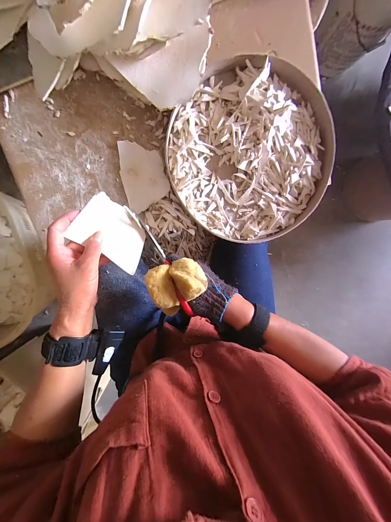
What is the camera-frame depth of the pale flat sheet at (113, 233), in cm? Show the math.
Edge pixels: (73, 219), (141, 257)
Real size across the line of sight: about 11.6 cm
Size in pixels = sqrt((141 - 73)^2 + (257 - 219)^2) = 78 px
Focal length: about 210 px
Distance = focal length * real size / size in pixels = 210 * 11.6 / 78 = 31.2 cm
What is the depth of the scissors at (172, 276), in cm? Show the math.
Edge pixels: (124, 207), (195, 315)
Real size across the line of sight: about 19.0 cm
Size in pixels = sqrt((195 - 124)^2 + (315 - 207)^2) = 129 px
Distance = focal length * real size / size in pixels = 210 * 19.0 / 129 = 30.9 cm
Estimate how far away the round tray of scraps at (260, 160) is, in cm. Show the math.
Edge pixels: (250, 54), (250, 243)
Real size across the line of sight: about 34.7 cm
Size in pixels = 243 - 54 = 189 px
Distance = focal length * real size / size in pixels = 210 * 34.7 / 189 = 38.6 cm
